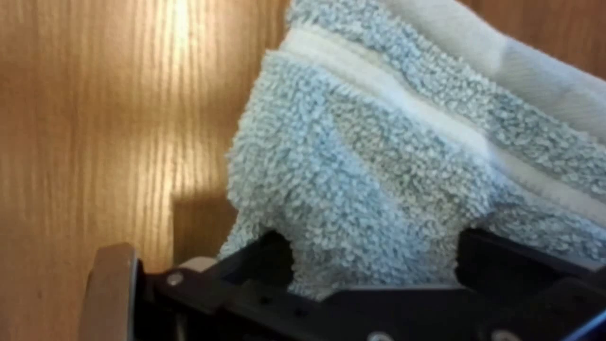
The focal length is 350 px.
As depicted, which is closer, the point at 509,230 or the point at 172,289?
the point at 172,289

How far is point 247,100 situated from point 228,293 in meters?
0.07

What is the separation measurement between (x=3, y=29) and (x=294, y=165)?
0.11 meters

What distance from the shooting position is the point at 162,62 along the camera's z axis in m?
0.12

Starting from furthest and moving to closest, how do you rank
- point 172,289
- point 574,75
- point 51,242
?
point 51,242
point 574,75
point 172,289

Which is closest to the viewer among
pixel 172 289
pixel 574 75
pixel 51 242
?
pixel 172 289

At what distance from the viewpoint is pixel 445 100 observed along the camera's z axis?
125 mm

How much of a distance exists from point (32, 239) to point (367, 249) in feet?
0.43

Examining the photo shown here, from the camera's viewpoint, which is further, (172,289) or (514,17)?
(514,17)

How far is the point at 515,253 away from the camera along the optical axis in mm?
110

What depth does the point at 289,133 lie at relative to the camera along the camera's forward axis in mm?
124

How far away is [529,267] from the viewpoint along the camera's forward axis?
0.349 ft

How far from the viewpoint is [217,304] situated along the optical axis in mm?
85

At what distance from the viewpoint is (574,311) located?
0.248 ft

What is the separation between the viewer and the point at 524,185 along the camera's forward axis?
0.13 meters

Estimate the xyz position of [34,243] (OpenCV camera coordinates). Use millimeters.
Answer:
(-108, 28, 138)

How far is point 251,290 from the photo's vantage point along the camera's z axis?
0.09m

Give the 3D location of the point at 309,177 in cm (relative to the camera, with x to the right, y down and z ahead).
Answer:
(0.2, 0.2, 12.3)

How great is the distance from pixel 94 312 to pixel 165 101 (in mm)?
75

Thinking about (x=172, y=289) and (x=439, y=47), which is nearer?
(x=172, y=289)

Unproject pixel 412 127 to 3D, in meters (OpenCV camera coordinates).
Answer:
(0.038, -0.016, 0.122)

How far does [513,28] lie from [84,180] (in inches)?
6.60
